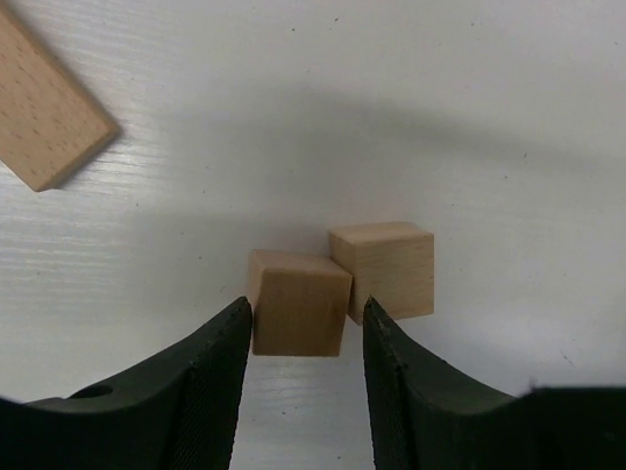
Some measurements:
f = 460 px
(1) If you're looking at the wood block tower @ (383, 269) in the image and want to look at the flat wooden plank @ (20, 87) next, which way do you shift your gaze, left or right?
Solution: left
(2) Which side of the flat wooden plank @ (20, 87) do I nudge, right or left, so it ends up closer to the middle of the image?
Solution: left
